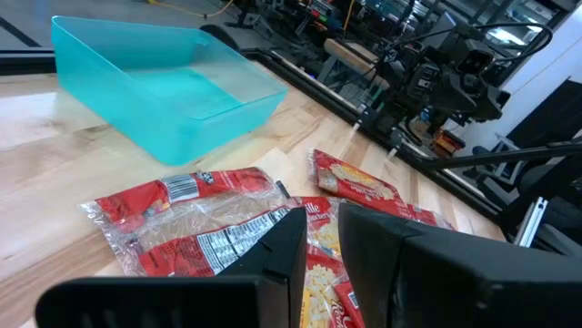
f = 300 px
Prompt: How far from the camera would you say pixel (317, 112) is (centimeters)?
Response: I'd say 70.0 cm.

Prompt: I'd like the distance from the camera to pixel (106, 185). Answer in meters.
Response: The depth is 0.254 m.

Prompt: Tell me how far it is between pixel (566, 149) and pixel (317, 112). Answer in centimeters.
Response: 53.2 cm or so.

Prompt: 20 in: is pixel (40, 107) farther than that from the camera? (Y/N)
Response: N

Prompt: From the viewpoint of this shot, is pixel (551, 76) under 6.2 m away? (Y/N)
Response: Y

